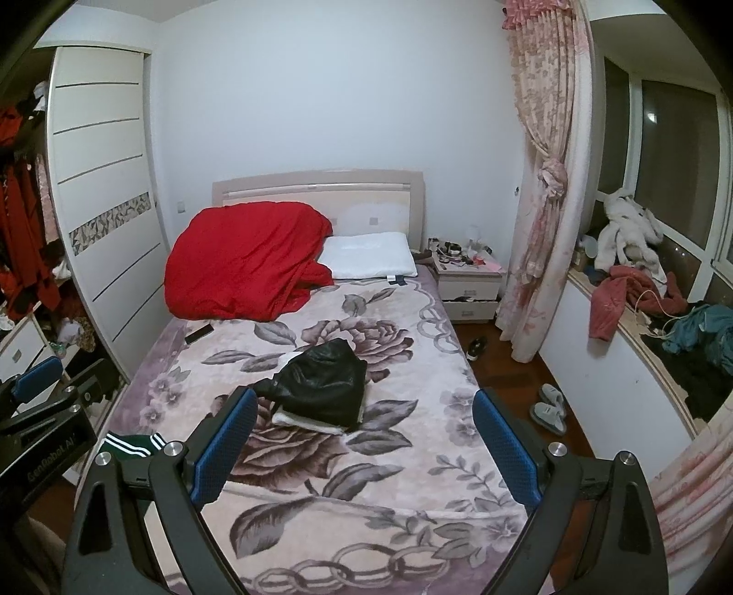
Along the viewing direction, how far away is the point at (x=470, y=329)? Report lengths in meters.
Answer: About 1.918 meters.
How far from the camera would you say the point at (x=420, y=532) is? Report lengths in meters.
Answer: I'd estimate 0.536 meters.
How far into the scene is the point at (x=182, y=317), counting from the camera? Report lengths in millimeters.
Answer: Depth: 1278 millimeters.
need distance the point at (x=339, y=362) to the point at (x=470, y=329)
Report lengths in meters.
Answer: Roughly 1.367 meters in a straight line.
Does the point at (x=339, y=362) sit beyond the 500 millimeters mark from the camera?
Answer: yes
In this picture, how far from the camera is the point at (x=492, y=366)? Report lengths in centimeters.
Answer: Depth: 163.1 centimeters.
